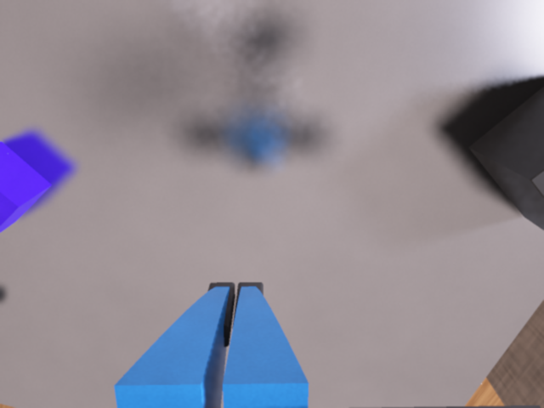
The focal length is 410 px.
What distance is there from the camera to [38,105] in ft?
0.649

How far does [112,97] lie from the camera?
0.197 metres

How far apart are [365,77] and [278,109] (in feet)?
0.141

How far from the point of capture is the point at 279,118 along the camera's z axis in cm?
20.1

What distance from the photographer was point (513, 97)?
199 millimetres

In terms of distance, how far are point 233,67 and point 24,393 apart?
241 mm

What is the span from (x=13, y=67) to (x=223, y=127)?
3.92 inches

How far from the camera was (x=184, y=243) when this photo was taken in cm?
22.5

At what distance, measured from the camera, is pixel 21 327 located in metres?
0.244

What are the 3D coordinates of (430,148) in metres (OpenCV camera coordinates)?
(0.079, -0.028, 0.207)

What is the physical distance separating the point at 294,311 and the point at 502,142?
140mm

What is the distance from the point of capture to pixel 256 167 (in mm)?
210

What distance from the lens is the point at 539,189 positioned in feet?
0.525

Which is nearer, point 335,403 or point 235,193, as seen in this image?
point 235,193

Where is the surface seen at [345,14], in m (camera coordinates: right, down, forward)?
(0.033, -0.084, 0.185)

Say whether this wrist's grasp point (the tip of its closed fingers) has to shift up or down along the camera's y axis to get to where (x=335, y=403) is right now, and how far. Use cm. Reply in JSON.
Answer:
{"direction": "down", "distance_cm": 9.9}

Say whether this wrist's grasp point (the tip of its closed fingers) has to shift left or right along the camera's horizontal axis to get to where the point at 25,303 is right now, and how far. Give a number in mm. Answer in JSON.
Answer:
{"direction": "left", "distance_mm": 129}

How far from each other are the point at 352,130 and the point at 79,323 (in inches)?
7.48

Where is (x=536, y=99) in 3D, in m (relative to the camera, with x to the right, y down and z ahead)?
(0.123, -0.048, 0.193)

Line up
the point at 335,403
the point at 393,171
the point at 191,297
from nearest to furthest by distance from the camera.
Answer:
the point at 393,171 → the point at 191,297 → the point at 335,403

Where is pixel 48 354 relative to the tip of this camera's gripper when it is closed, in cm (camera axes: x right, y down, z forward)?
(-12.3, 6.1, 10.8)

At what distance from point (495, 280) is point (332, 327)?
0.317 ft

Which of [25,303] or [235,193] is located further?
[25,303]

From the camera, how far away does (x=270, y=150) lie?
0.679ft

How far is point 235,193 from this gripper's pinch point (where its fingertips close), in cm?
8.0

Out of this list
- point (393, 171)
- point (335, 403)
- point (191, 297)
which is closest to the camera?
point (393, 171)
